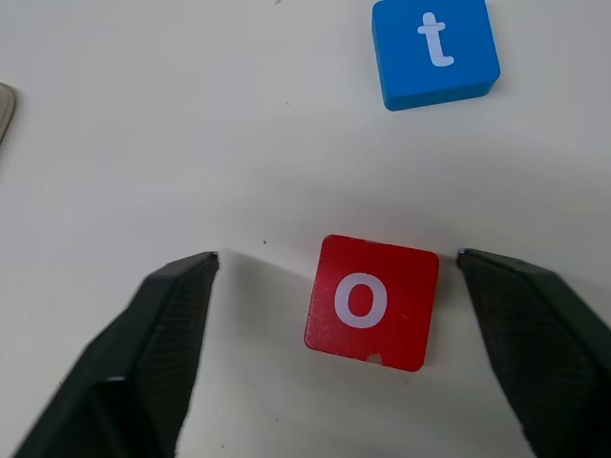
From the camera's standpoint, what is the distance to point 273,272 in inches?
4.50

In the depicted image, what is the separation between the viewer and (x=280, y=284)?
113mm

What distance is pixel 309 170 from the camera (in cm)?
11.8

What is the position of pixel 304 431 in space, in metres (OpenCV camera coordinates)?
(0.001, 0.056, 0.103)

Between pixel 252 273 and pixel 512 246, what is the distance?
0.248 feet

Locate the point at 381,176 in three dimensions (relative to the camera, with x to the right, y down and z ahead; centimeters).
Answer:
(2.5, -1.6, 11.4)

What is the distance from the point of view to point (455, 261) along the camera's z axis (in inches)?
4.21

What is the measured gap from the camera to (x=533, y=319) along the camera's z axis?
7.0 cm

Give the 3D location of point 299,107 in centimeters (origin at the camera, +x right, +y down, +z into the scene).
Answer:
(0.0, -3.9, 12.1)

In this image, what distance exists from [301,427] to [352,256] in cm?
5.0

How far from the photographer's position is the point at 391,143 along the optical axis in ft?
0.379

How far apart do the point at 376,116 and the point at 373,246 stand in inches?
1.72

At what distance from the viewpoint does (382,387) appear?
10.4 centimetres

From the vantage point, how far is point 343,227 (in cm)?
11.3

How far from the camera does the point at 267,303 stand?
0.369 feet

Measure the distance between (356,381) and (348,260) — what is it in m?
0.035

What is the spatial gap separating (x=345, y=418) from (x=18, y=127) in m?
0.149
